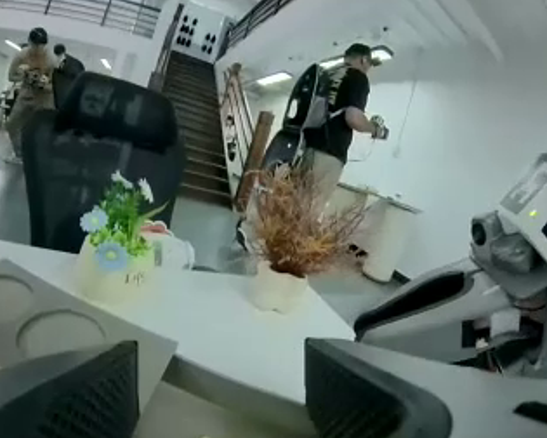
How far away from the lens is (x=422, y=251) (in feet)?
8.193

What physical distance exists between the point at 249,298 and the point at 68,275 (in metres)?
0.327

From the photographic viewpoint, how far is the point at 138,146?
710 mm

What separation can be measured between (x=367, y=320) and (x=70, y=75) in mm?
2424

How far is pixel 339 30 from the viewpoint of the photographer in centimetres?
280.2

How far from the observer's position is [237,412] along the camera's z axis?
0.242 m

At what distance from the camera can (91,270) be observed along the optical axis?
1.032 feet

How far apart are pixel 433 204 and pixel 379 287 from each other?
0.988 metres

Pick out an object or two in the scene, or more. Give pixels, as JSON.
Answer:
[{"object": "staircase", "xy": [197, 124]}]

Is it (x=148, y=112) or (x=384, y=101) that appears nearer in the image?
(x=148, y=112)

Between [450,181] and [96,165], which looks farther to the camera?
[450,181]

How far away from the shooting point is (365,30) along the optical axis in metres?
2.635

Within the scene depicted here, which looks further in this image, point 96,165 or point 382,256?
point 382,256

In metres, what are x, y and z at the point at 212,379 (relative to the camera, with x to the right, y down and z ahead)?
(-0.058, 0.164, 0.238)

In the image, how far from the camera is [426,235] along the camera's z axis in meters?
2.489

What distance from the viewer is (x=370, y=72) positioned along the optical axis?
319.2 centimetres

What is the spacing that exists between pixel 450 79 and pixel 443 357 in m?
3.215

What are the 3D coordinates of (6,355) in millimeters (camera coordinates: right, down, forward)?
(-205, 112, 129)
